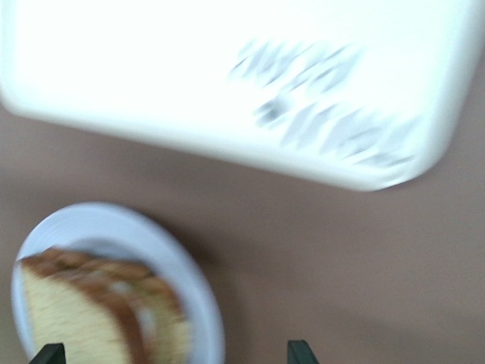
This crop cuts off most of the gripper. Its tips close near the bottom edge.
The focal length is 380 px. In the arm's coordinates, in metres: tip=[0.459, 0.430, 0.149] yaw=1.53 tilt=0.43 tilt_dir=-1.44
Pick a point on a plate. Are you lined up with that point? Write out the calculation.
Plate: pixel (102, 228)
Where the gripper would land: (264, 253)
Gap right in the picture ≈ -0.134 m
Gap up in the picture ≈ 0.015 m
Picture right, in the arm's axes = (cos(yaw), sin(yaw)) = (cos(1.53), sin(1.53)) = (0.041, 0.999)
Picture up, in the arm's axes = (-sin(yaw), cos(yaw)) = (-0.999, 0.041)
Move = gap right × picture right + gap up × picture up = -0.134 × (0.041, 0.999) + 0.015 × (-0.999, 0.041) = (-0.020, -0.133) m
Target = tip + move = (0.459, 0.430) + (-0.020, -0.133) = (0.439, 0.297) m
Distance to move = √((-0.020)² + (-0.133)²) = 0.134 m
Lined up (within 0.02 m)? 0.134 ≥ 0.02, so no
